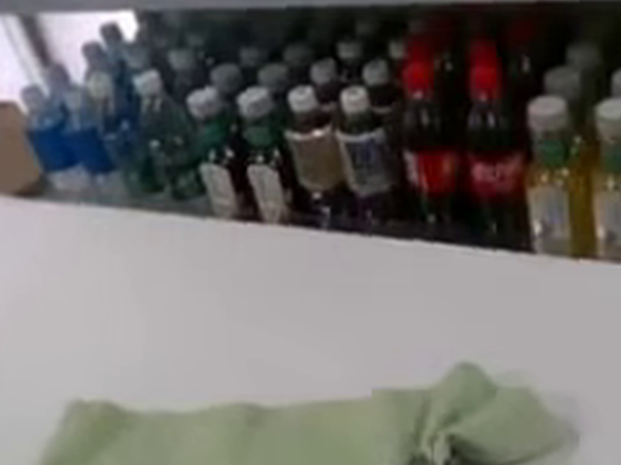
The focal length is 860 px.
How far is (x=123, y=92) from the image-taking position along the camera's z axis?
3.812ft

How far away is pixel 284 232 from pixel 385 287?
6.3cm

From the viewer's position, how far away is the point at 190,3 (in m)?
0.985

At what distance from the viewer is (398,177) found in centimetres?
98.5

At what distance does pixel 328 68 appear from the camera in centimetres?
104.0

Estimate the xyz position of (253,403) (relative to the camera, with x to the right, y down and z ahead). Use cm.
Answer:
(-1.7, 5.3, 26.5)

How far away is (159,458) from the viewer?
0.256 m

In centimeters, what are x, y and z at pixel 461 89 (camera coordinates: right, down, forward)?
(16.3, -15.2, 91.9)

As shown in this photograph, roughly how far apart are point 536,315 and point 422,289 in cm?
4.3

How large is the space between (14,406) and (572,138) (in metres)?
0.683

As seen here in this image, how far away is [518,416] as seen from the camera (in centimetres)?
23.5

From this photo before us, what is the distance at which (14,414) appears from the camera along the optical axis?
292mm

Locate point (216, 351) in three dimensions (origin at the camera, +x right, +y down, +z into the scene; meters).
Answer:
(-0.030, 0.040, 0.291)

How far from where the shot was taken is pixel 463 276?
0.290m

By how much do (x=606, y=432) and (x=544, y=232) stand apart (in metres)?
0.709

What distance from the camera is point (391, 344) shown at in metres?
0.271
